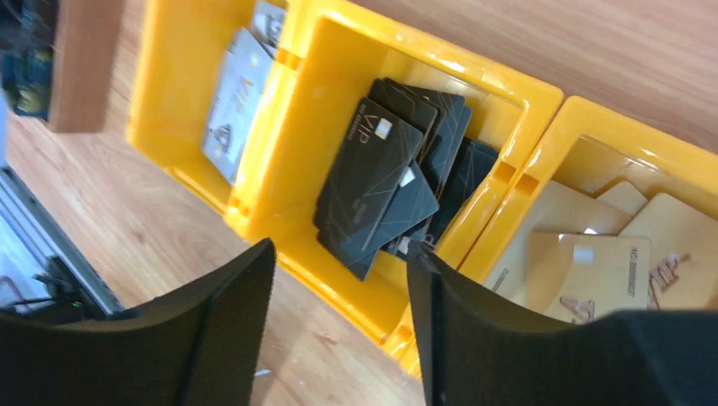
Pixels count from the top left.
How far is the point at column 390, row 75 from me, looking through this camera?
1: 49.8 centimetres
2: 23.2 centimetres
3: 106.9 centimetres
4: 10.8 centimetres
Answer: 2
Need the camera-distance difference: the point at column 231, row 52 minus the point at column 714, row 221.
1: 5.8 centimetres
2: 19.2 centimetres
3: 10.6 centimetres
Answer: 3
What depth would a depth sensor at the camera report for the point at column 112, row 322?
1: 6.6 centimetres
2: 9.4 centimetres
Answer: 1
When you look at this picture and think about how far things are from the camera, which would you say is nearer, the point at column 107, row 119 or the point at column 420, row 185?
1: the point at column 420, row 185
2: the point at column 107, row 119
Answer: 1
